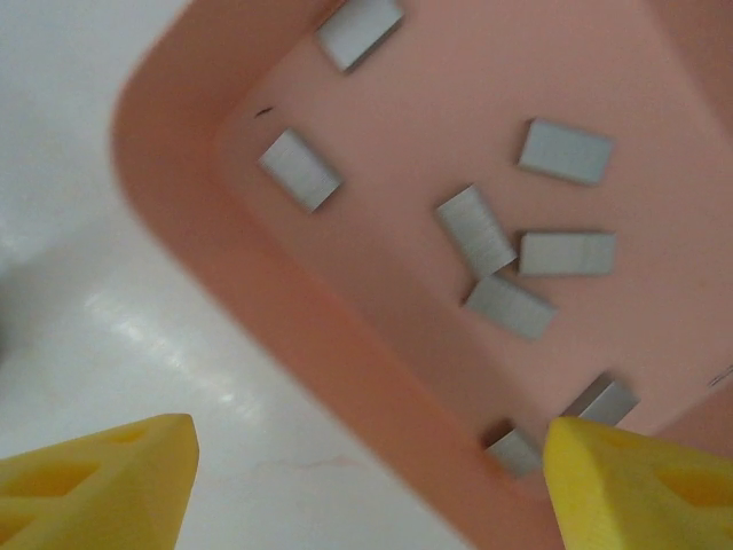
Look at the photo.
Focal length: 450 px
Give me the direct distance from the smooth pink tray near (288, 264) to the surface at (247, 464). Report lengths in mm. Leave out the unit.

74

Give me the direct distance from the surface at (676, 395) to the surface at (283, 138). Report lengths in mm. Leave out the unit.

150

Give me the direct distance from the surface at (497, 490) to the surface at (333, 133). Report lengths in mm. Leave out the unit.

119

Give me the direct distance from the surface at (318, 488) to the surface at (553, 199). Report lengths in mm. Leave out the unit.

122

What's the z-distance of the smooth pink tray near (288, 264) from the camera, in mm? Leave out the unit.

129

